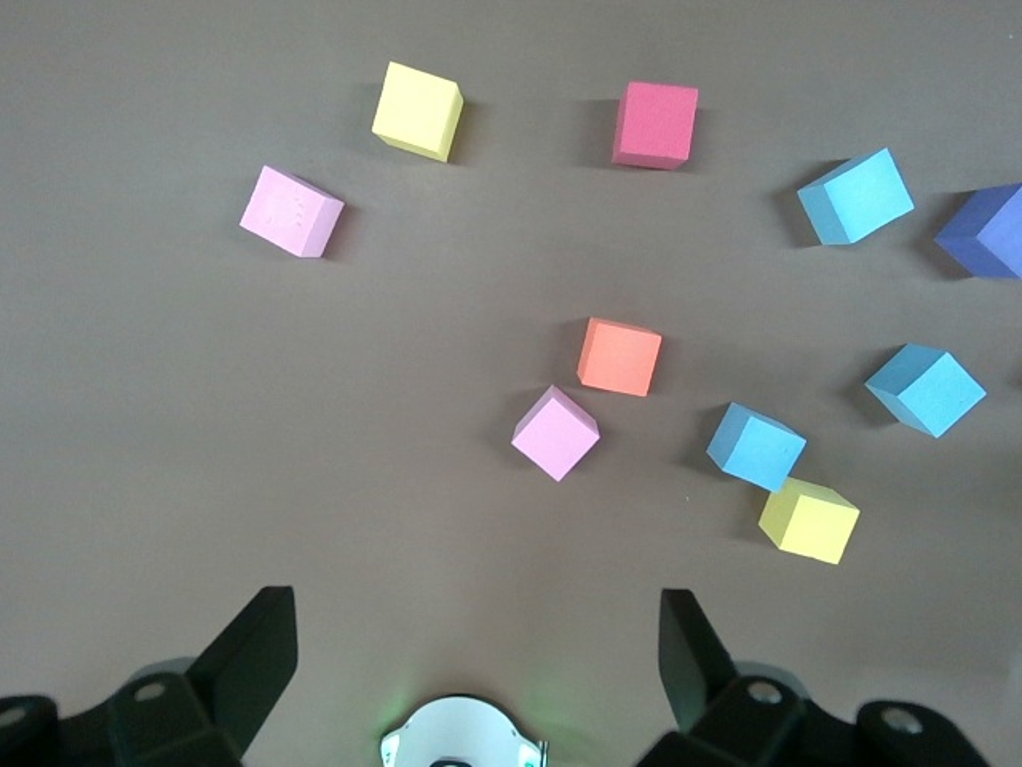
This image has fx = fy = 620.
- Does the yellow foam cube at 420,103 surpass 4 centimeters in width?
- Yes
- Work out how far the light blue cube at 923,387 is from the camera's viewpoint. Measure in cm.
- About 57.6 centimeters from the camera.
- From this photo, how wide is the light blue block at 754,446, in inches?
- It's about 3.1 inches across.
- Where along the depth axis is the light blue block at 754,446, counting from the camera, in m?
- 0.595 meters or so.
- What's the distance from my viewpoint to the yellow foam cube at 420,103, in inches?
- 21.2 inches.
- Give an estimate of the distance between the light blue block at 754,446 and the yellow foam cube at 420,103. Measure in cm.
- They're about 44.1 centimeters apart.
